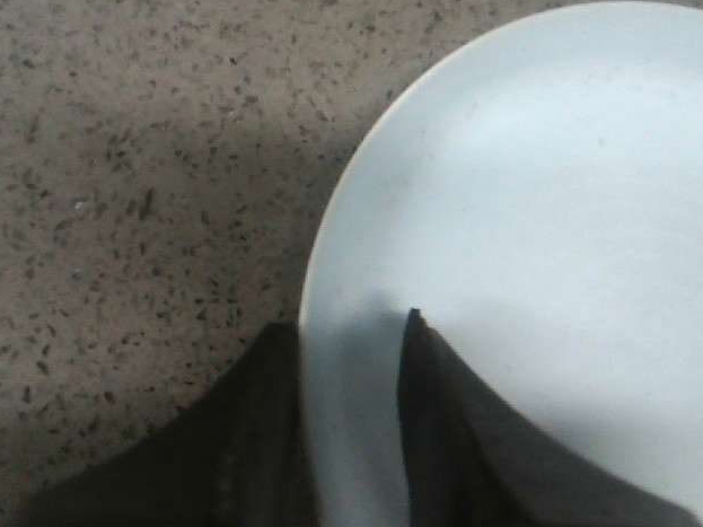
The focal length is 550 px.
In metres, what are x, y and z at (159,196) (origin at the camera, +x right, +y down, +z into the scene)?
(-0.047, -0.017, 0.137)

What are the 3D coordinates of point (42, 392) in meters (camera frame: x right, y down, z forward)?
(-0.069, 0.028, 0.126)

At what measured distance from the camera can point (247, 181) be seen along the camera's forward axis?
14.1 centimetres

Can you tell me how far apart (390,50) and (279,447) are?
0.108 m

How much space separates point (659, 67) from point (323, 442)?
135 mm

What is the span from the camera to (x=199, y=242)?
13.6 cm

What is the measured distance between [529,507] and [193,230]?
0.100m

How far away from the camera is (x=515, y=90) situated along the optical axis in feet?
0.481

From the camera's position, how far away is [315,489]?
4.95 inches

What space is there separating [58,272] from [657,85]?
16.5cm

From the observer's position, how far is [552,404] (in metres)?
0.138

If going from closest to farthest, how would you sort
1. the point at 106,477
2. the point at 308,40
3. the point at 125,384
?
the point at 106,477 < the point at 125,384 < the point at 308,40

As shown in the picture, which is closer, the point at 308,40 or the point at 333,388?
the point at 333,388

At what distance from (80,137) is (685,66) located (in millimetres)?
163

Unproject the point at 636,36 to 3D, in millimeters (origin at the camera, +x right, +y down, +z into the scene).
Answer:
(77, -61, 147)

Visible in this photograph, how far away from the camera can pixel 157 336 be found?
13.1cm

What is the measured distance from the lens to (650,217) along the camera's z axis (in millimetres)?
151

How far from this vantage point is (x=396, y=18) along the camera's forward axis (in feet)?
0.509

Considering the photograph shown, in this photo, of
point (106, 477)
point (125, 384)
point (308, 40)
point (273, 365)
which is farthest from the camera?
point (308, 40)

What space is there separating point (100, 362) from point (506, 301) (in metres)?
0.098

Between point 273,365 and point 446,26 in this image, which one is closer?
point 273,365

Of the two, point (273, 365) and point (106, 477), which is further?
point (273, 365)

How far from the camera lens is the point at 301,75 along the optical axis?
0.487 feet
